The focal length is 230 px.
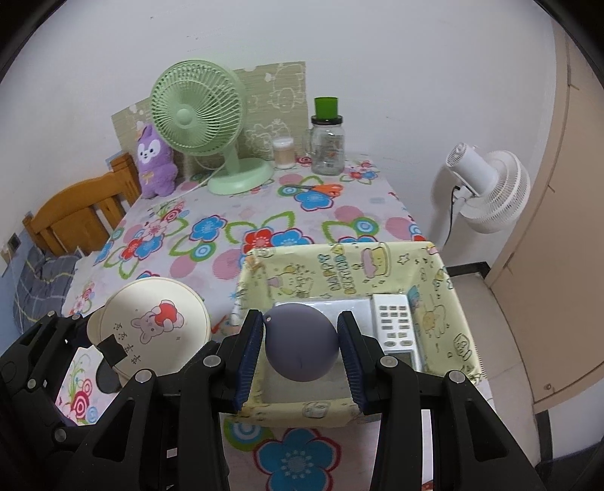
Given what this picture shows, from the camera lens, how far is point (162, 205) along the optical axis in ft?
1.688

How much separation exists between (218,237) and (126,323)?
12.42 inches

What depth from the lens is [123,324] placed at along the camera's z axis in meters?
0.100

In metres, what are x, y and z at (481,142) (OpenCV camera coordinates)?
(0.638, -0.409, 0.556)

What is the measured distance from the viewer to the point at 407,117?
534 millimetres

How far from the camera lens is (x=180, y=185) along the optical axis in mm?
587

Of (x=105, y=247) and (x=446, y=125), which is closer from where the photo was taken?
(x=105, y=247)

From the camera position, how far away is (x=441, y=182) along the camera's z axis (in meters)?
0.688

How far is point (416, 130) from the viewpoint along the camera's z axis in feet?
1.842

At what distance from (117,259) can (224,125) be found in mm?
358

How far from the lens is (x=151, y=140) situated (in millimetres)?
477

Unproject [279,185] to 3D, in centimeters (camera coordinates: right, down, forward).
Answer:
(-4.7, -16.6, 51.2)

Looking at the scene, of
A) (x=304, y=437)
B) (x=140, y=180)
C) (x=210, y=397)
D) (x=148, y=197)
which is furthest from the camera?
(x=148, y=197)

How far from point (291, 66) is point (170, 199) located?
47.0 cm

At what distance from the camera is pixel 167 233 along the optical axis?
1.414ft

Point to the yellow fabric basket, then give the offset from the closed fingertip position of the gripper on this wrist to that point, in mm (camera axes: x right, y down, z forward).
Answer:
(449, 302), offset (131, 2, 44)

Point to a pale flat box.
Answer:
(339, 308)

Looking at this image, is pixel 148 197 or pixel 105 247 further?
pixel 148 197

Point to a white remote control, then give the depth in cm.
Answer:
(396, 329), 22.7 cm

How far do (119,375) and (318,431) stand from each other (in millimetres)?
189
